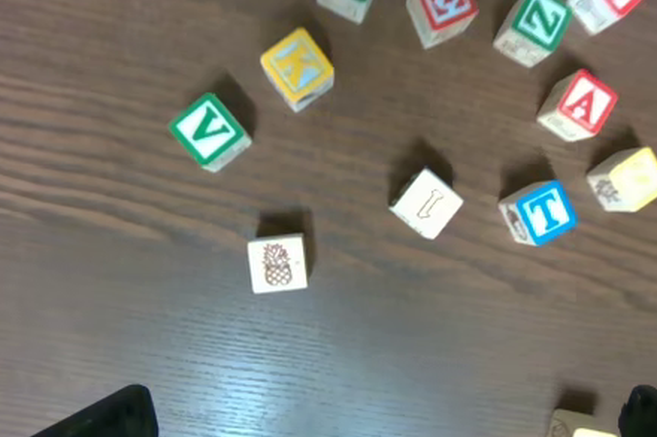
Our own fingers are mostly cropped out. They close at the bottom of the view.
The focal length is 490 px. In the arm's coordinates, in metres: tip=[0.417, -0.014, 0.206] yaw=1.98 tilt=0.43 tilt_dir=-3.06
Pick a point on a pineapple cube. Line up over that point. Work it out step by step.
Pineapple cube: pixel (276, 263)
Going straight down, the gripper lands at: (333, 282)
Offset right in the image ≈ -0.033 m
Offset up in the image ≈ 0.015 m
Image right, in the arm's axes = (cos(yaw), sin(yaw)) = (cos(1.98), sin(1.98)) = (-0.398, 0.917)
Image up, in the arm's axes = (-sin(yaw), cos(yaw)) = (-0.917, -0.398)
Move = offset right × image right + offset up × image up = -0.033 × (-0.398, 0.917) + 0.015 × (-0.917, -0.398) = (-0.001, -0.036) m
New position = tip + move = (0.417, -0.014) + (-0.001, -0.036) = (0.416, -0.050) m
Distance to move = √((-0.001)² + (-0.036)²) = 0.036 m
Lined up to begin with (within 0.02 m)? 0.036 ≥ 0.02, so no
